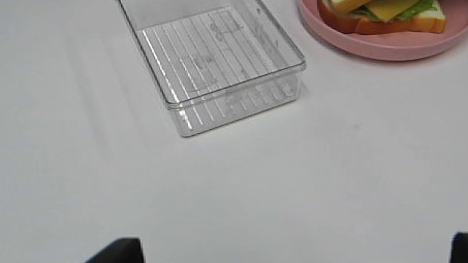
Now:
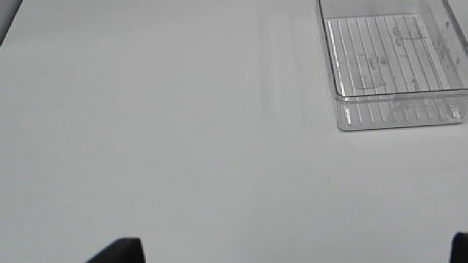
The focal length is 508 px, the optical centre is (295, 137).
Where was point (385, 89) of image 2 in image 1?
[217, 85]
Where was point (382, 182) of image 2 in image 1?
[237, 175]
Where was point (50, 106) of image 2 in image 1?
out of view
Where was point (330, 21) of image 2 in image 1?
[144, 31]
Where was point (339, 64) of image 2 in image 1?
[165, 72]
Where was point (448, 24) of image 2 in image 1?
[259, 10]
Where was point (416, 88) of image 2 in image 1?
[246, 77]
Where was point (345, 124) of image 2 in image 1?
[186, 130]
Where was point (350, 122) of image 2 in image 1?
[191, 126]
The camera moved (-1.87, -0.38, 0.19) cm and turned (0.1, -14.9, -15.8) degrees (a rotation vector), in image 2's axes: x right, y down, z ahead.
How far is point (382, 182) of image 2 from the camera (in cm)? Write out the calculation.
Same point in image 1: (237, 175)
Lens distortion: small
Corrected for the turn = (237, 175) rotated by (-0.1, 14.9, 15.8) degrees = (360, 177)
Shift in x = 360 − 382 = -22 px
Pixels from centre = 360 − 295 = 65 px
Depth = (focal length × move right − pixels from centre × move ahead) ÷ shift = (508 × (-1.87) − 65 × 0.19) ÷ (-22) = (-949.96 − 12.35) ÷ (-22) = -962.31 ÷ (-22) = 43.7 cm
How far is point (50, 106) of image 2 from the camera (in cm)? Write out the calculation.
Same point in image 1: out of view, so can't triangulate
Depth by eye ≈ 49.7 cm
